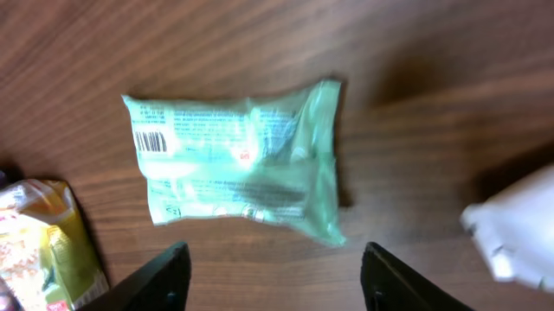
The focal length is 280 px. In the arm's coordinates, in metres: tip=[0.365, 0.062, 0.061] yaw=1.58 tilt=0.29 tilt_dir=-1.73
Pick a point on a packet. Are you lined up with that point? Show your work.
Packet: at (235, 156)
Going straight down, the gripper lands at: (304, 184)
Offset right in the picture ≈ -0.038 m
Offset up in the picture ≈ 0.011 m
Picture right, in the arm's axes = (cos(yaw), sin(yaw)) = (cos(1.58), sin(1.58)) = (-0.009, 1.000)
Picture up, in the arm's axes = (-sin(yaw), cos(yaw)) = (-1.000, -0.009)
Move = offset right * picture right + offset up * picture up = -0.038 * (-0.009, 1.000) + 0.011 * (-1.000, -0.009) = (-0.011, -0.038) m
Goal = tip + move = (0.365, 0.062) + (-0.011, -0.038) = (0.354, 0.024) m
Distance to move = sqrt((-0.011)^2 + (-0.038)^2) = 0.040 m
Lined up (within 0.02 m)? 0.040 >= 0.02, so no
